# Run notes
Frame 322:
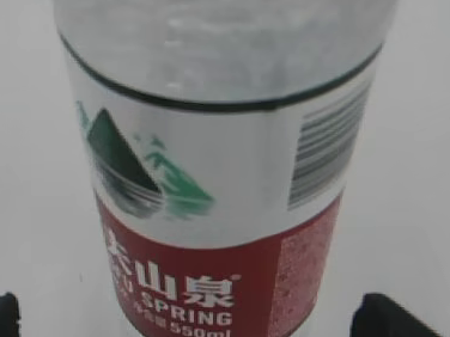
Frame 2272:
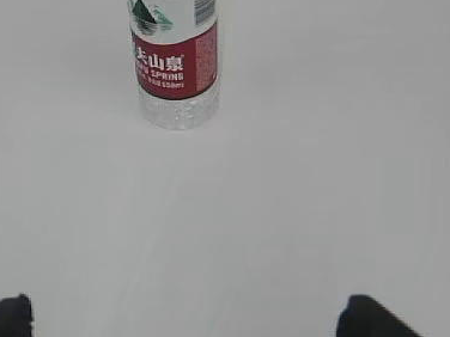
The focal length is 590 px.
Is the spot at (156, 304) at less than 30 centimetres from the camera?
No.
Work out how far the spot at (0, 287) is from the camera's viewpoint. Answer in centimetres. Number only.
36.8
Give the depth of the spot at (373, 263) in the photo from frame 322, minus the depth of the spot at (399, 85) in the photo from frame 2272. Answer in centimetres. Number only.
-27.3
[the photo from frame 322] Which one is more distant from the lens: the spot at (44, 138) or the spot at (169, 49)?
spot at (44, 138)
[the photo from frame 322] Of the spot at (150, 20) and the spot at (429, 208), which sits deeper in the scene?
spot at (429, 208)
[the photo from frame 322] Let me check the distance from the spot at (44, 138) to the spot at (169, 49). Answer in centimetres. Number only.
19.2
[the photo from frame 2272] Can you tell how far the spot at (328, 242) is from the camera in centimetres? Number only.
39.5
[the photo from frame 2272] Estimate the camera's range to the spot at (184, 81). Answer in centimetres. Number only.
42.1
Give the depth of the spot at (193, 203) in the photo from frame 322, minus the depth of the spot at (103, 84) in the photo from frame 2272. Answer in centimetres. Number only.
-38.2
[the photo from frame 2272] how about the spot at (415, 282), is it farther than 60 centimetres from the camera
No.
